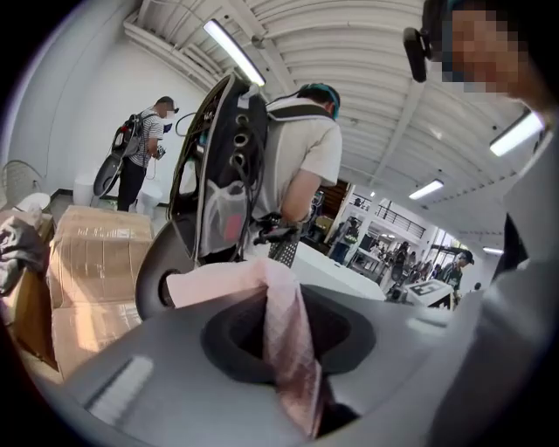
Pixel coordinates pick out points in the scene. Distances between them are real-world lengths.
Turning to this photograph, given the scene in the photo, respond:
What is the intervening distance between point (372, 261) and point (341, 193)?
2504 mm

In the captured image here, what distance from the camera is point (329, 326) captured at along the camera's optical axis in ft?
0.209

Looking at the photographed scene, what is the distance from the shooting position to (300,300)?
88 mm

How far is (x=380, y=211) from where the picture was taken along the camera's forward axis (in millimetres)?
3944

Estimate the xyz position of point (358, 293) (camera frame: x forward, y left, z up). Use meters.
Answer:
(1.213, -0.827, -0.782)

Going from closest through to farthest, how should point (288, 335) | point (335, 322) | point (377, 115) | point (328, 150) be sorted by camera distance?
point (335, 322) < point (288, 335) < point (328, 150) < point (377, 115)

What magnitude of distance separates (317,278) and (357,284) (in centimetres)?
55.8

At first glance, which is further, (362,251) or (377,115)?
(362,251)

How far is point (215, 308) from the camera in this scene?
0.062 metres

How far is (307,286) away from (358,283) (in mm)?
1810

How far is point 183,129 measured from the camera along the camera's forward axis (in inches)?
68.12

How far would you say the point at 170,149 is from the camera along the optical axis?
67.50 inches

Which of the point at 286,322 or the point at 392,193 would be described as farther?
the point at 392,193

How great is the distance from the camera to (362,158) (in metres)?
2.692

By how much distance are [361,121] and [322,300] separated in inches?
105.10

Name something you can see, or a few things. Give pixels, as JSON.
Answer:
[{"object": "cloth", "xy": [230, 284]}]

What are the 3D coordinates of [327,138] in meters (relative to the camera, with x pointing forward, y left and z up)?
(0.347, -0.137, 0.253)

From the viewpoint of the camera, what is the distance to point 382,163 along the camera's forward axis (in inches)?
90.62
